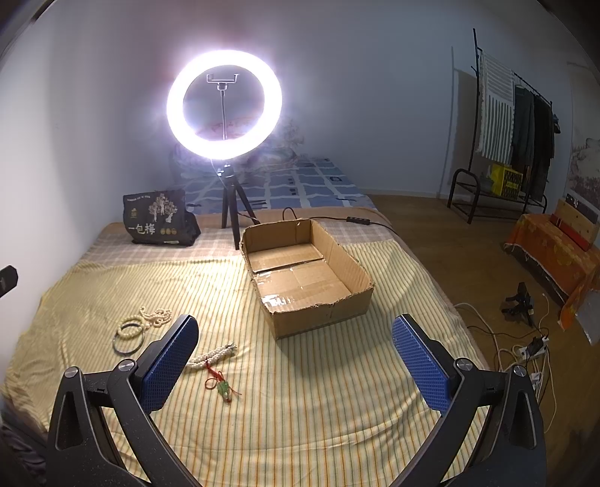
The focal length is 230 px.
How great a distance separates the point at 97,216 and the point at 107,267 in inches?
11.96

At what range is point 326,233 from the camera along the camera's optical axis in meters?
0.480

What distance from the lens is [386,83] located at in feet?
4.472

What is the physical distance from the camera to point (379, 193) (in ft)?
6.227

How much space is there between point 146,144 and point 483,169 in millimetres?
2752

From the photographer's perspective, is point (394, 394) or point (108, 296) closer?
point (394, 394)

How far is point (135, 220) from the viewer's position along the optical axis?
0.541m

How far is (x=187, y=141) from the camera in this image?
1.473 feet

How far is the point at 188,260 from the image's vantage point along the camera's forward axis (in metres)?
0.492

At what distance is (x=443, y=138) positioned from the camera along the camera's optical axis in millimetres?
1587

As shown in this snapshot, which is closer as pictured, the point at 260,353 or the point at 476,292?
the point at 260,353

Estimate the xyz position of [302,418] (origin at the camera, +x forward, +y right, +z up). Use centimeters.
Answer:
(22.3, 0.9, -20.4)

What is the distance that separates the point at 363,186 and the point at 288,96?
96.6cm

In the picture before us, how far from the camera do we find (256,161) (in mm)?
1221

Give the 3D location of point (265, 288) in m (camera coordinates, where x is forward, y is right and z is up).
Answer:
(0.418, -0.054, -0.072)

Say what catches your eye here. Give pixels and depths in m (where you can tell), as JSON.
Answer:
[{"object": "open cardboard box", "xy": [306, 276], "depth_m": 0.446}, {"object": "clothes rack", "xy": [506, 123]}, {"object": "pearl strand", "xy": [212, 356]}]

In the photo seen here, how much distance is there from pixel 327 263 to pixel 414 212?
1.443 meters

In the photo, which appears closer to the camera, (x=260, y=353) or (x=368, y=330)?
(x=260, y=353)
